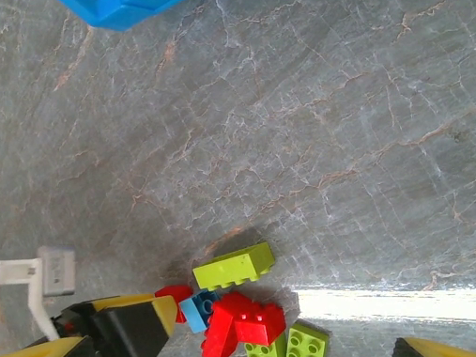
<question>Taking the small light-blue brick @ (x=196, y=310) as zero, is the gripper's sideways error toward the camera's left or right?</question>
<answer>right</answer>
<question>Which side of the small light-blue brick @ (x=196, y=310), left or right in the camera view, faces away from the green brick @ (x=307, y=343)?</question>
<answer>left</answer>
